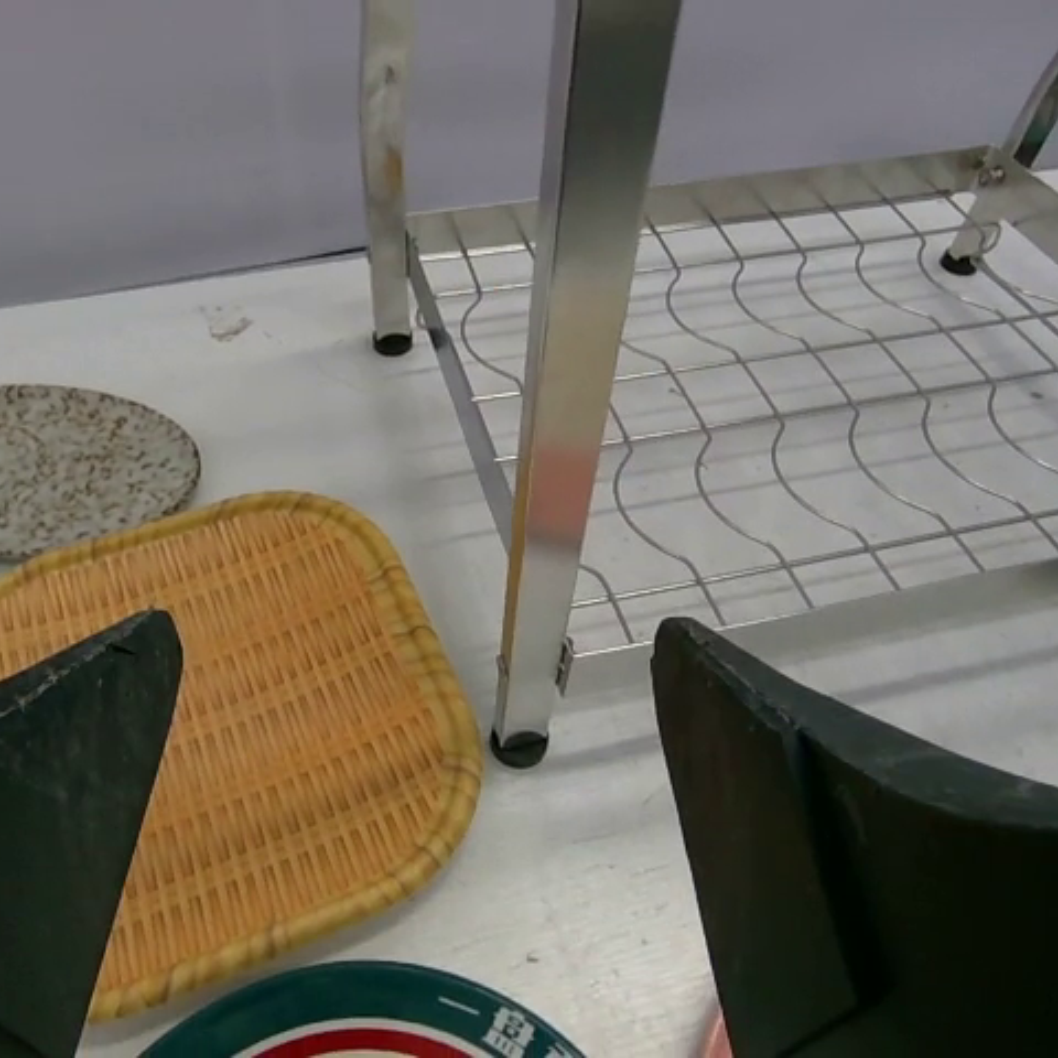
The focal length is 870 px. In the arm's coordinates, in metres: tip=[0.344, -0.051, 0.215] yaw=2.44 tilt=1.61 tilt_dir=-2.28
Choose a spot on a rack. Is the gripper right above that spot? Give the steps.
Rack: pixel (843, 406)
Where the gripper would land: (423, 970)
Gap right in the picture ≈ 0.230 m
Gap up in the picture ≈ 0.287 m
Picture right, in the arm's axes = (cos(yaw), sin(yaw)) = (cos(2.44), sin(2.44)) = (-0.764, 0.645)
Picture up, in the arm's axes = (-sin(yaw), cos(yaw)) = (-0.645, -0.764)
Move = gap right × picture right + gap up × picture up = 0.230 × (-0.764, 0.645) + 0.287 × (-0.645, -0.764) = (-0.361, -0.071) m
New position = tip + move = (0.344, -0.051) + (-0.361, -0.071) = (-0.017, -0.122) m
Distance to move = √((-0.361)² + (-0.071)²) = 0.368 m
Lined up (within 0.02 m)? 0.368 ≥ 0.02, so no
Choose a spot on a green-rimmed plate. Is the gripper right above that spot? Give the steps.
Green-rimmed plate: pixel (333, 1008)
Where the gripper would land: (423, 970)
Gap right in the picture ≈ -0.028 m
Gap up in the picture ≈ -0.017 m
Picture right, in the arm's axes = (cos(yaw), sin(yaw)) = (cos(2.44), sin(2.44)) = (-0.764, 0.645)
Picture up, in the arm's axes = (-sin(yaw), cos(yaw)) = (-0.645, -0.764)
Move = gap right × picture right + gap up × picture up = -0.028 × (-0.764, 0.645) + (-0.017) × (-0.645, -0.764) = (0.032, -0.005) m
New position = tip + move = (0.344, -0.051) + (0.032, -0.005) = (0.376, -0.056) m
Distance to move = √(0.032² + (-0.005)²) = 0.032 m
Lined up (within 0.02 m)? 0.032 ≥ 0.02, so no
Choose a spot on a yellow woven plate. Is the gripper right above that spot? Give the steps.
Yellow woven plate: pixel (322, 761)
Where the gripper would land: (423, 970)
Gap right in the picture ≈ -0.039 m
Gap up in the picture ≈ 0.069 m
Picture right, in the arm's axes = (cos(yaw), sin(yaw)) = (cos(2.44), sin(2.44)) = (-0.764, 0.645)
Picture up, in the arm's axes = (-sin(yaw), cos(yaw)) = (-0.645, -0.764)
Move = gap right × picture right + gap up × picture up = -0.039 × (-0.764, 0.645) + 0.069 × (-0.645, -0.764) = (-0.015, -0.078) m
New position = tip + move = (0.344, -0.051) + (-0.015, -0.078) = (0.329, -0.129) m
Distance to move = √((-0.015)² + (-0.078)²) = 0.079 m
Lined up (within 0.02 m)? 0.079 ≥ 0.02, so no
